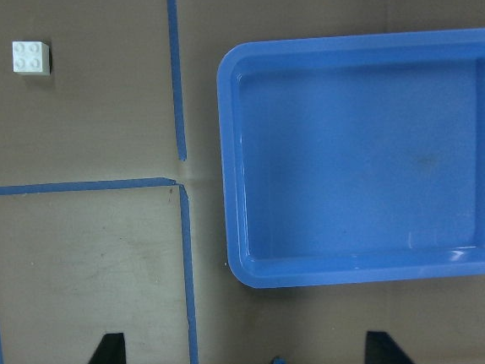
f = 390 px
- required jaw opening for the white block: 4 centimetres
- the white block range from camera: 41 centimetres
